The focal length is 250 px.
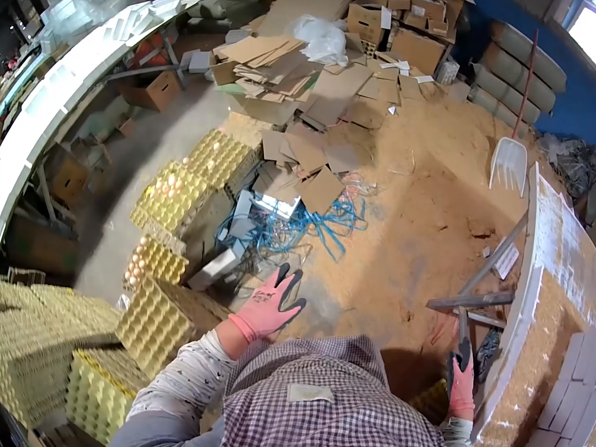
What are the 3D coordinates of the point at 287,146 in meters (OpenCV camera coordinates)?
(-0.063, -0.456, 1.435)

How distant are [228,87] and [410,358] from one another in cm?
180.3

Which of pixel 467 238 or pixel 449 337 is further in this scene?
pixel 467 238

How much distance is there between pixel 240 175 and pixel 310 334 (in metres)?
0.948

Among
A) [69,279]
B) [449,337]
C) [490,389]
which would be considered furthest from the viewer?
[69,279]

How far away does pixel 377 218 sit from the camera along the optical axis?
4.951ft

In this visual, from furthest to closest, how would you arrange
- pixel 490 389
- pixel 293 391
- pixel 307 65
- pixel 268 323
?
pixel 307 65
pixel 490 389
pixel 268 323
pixel 293 391

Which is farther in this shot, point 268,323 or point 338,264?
point 338,264

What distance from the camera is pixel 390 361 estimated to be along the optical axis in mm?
1183

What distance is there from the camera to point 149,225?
116.6cm

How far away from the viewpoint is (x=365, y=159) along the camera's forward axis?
5.355ft

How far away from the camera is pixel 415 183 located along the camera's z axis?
160.0 cm

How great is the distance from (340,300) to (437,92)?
211.7 centimetres

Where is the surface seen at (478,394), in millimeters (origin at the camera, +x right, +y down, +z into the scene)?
(530, 494, 448)

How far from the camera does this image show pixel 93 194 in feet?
5.120

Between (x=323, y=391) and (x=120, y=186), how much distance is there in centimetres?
206.3

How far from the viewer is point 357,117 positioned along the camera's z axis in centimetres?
170.0

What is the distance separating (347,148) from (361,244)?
667 millimetres

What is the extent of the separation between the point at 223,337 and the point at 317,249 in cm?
109.9

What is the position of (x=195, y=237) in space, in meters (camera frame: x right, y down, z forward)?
(-0.522, 0.069, 1.192)

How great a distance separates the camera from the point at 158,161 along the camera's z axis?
1.660m

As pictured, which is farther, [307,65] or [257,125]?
[257,125]

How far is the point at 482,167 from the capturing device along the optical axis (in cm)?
172.7
